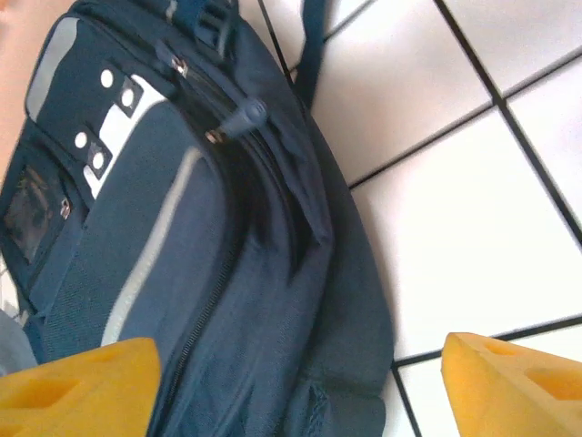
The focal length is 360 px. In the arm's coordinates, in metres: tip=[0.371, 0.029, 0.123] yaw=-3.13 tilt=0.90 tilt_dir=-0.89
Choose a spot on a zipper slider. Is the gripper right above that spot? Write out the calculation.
Zipper slider: pixel (249, 116)
Going straight down, the gripper lands at: (436, 323)
Gap right in the image ≈ -0.060 m
Gap up in the image ≈ 0.105 m
Image right, in the arm's axes = (cos(yaw), sin(yaw)) = (cos(-3.13), sin(-3.13)) = (-1.000, -0.012)
Image up, in the arm's axes = (-sin(yaw), cos(yaw)) = (0.012, -1.000)
Move = gap right · image right + gap up · image up = -0.060 · (-1.000, -0.012) + 0.105 · (0.012, -1.000) = (0.061, -0.104) m
New position = tip + move = (0.371, 0.029) + (0.061, -0.104) = (0.432, -0.075) m
Distance to move = √(0.061² + (-0.104)²) = 0.121 m
Lined up (within 0.02 m)? 0.121 ≥ 0.02, so no
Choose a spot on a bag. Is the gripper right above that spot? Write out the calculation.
Bag: pixel (178, 211)
Going straight down, the gripper lands at: (436, 323)
Gap right in the image ≈ -0.105 m
Gap up in the image ≈ 0.061 m
Image right, in the arm's axes = (cos(yaw), sin(yaw)) = (cos(-3.13), sin(-3.13)) = (-1.000, -0.012)
Image up, in the arm's axes = (-sin(yaw), cos(yaw)) = (0.012, -1.000)
Move = gap right · image right + gap up · image up = -0.105 · (-1.000, -0.012) + 0.061 · (0.012, -1.000) = (0.106, -0.060) m
New position = tip + move = (0.371, 0.029) + (0.106, -0.060) = (0.477, -0.031) m
Distance to move = √(0.106² + (-0.060)²) = 0.122 m
Lined up (within 0.02 m)? 0.122 ≥ 0.02, so no
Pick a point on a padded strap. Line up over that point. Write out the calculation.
Padded strap: pixel (314, 54)
Going straight down, the gripper lands at: (436, 323)
Gap right in the image ≈ -0.059 m
Gap up in the image ≈ 0.174 m
Image right, in the arm's axes = (cos(yaw), sin(yaw)) = (cos(-3.13), sin(-3.13)) = (-1.000, -0.012)
Image up, in the arm's axes = (-sin(yaw), cos(yaw)) = (0.012, -1.000)
Move = gap right · image right + gap up · image up = -0.059 · (-1.000, -0.012) + 0.174 · (0.012, -1.000) = (0.061, -0.173) m
New position = tip + move = (0.371, 0.029) + (0.061, -0.173) = (0.432, -0.144) m
Distance to move = √(0.061² + (-0.173)²) = 0.183 m
Already lined up (within 0.02 m)? 0.183 ≥ 0.02, so no
